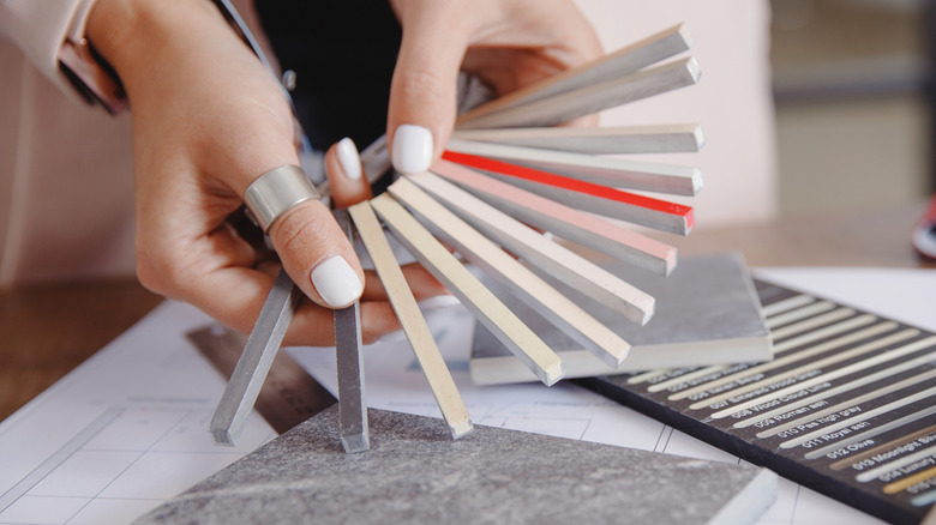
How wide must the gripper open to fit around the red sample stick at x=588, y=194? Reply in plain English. 0.3 inches wide.
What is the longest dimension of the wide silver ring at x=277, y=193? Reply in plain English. Best guess, 0.8 inches.
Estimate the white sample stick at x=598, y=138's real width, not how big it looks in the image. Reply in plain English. I'd estimate 0.3 inches.
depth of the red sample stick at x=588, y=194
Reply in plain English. Depth: 14.4 inches.
